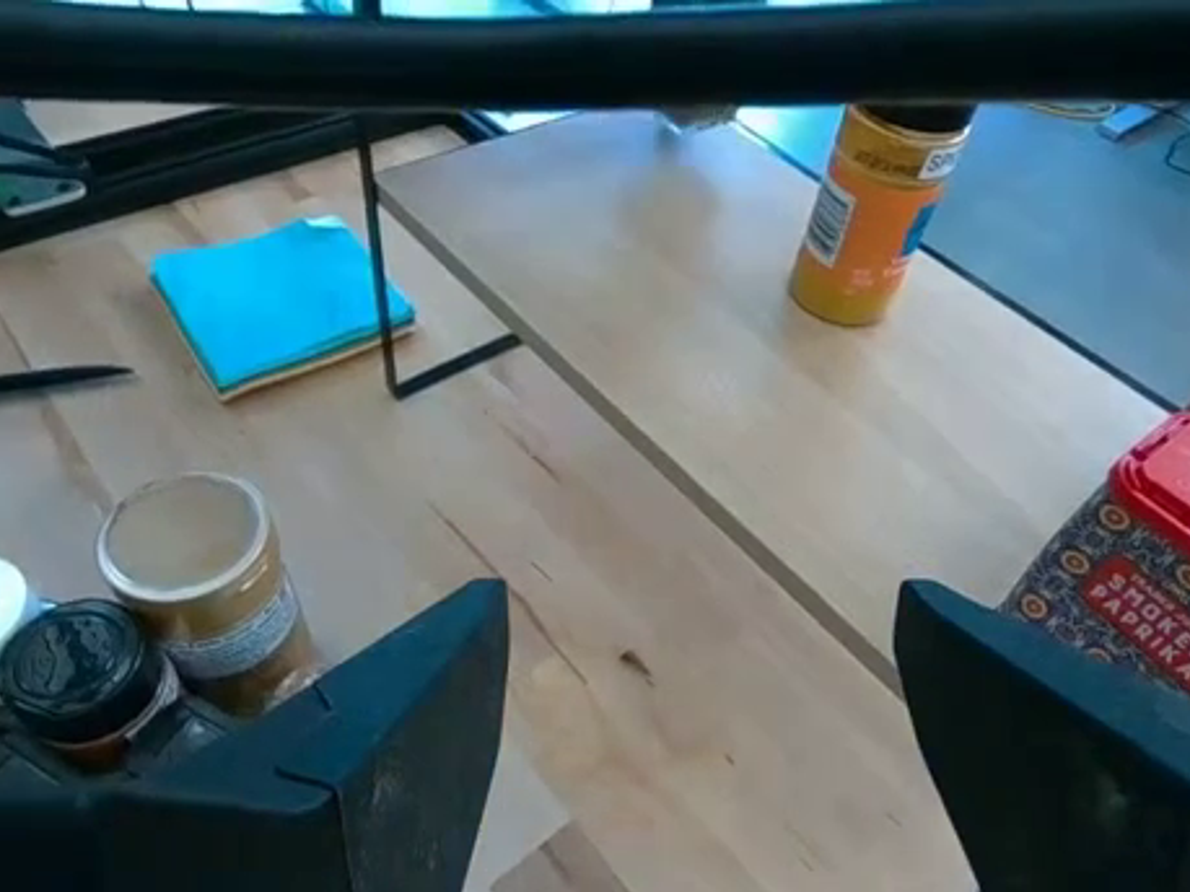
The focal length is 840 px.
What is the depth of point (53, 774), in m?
0.273
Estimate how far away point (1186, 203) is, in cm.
246.3
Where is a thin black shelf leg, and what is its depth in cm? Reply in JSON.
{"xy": [465, 364], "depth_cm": 53.6}
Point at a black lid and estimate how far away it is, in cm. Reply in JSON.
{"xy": [79, 665], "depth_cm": 27.5}
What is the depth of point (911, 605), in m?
0.100
